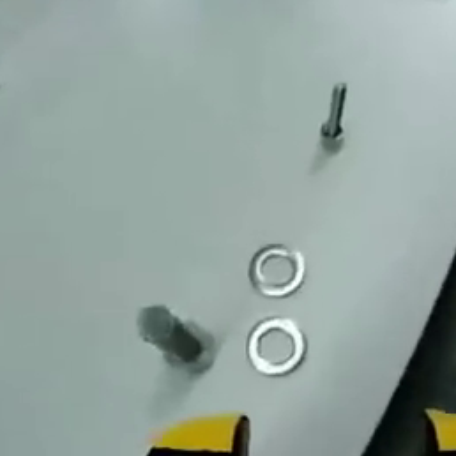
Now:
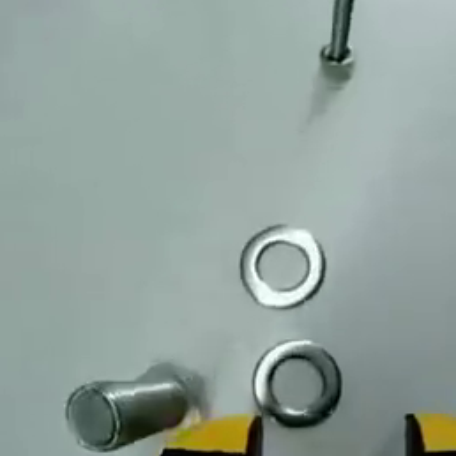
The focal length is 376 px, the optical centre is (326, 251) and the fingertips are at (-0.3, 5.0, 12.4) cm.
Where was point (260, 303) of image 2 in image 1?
[259, 291]
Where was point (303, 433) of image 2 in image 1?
[277, 382]
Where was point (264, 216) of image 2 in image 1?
[267, 233]
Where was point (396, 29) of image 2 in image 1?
[382, 111]
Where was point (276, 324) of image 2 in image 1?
[268, 305]
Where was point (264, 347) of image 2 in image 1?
[257, 320]
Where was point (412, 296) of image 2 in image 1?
[365, 300]
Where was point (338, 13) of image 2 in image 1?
[334, 104]
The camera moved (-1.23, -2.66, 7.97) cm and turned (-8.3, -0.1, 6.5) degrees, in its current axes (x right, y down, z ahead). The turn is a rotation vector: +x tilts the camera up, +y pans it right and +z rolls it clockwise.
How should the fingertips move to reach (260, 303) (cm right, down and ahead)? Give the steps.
In image 1: (259, 291)
Lens distortion: small
Corrected for the turn = (259, 291) rotated by (8.3, 0.1, -6.5) degrees = (262, 244)
Disparity in y = 244 - 303 = -59 px
Pixels from centre = 244 - 251 = -7 px
Depth = (focal length × move down - pixels from centre × move ahead) / disparity = (376 × (-2.66) - (-7) × 7.97) / (-59) = (-1000.16 - (-55.79)) / (-59) = -944.37 / (-59) = 16.0 cm
Right of the camera = (x - centre x) × depth / focal length = (260 - 326) × 16.0 / 376 = -2.8 cm
Down from the camera = (y - centre y) × depth / focal length = (303 - 251) × 16.0 / 376 = 2.2 cm
From the fingertips = (right, down, depth) - fingertips = (-2.8, 2.2, 16.0) - (-0.3, 5.0, 12.4) = (-2.5, -2.8, 3.6) cm
Would the fingertips close on that exact spot? no
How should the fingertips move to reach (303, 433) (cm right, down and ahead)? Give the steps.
In image 1: (277, 382)
Lens distortion: significant, but it mostly cancels in the depth
Corrected for the turn = (277, 382) rotated by (8.3, 0.1, -6.5) degrees = (291, 328)
Disparity in y = 328 - 433 = -105 px
Pixels from centre = 328 - 251 = 77 px
Depth = (focal length × move down - pixels from centre × move ahead) / disparity = (376 × (-2.66) - 77 × 7.97) / (-105) = (-1000.16 - 613.69) / (-105) = -1613.85 / (-105) = 15.4 cm
Right of the camera ≈ -1.1 cm
Down from the camera ≈ 8.2 cm
From the fingertips = (right, down, depth) - fingertips = (-1.1, 8.2, 15.4) - (-0.3, 5.0, 12.4) = (-0.8, 3.2, 3.0) cm
Would the fingertips close on that exact spot? no
